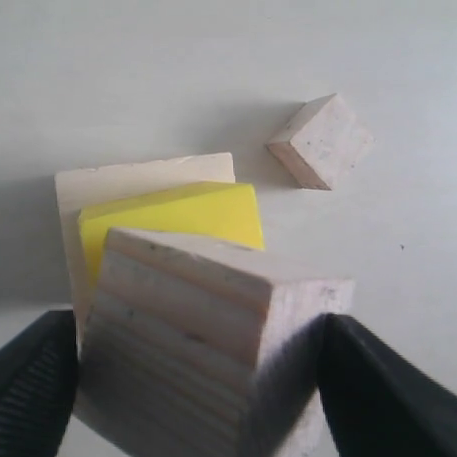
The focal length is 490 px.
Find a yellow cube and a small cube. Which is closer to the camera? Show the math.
Yellow cube: pixel (215, 209), depth ≈ 16.5 cm
Small cube: pixel (322, 144), depth ≈ 27.5 cm
Depths: 16.5 < 27.5
Closer: yellow cube
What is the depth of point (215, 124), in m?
0.302
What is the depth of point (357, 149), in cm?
27.9
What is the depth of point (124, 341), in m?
0.110
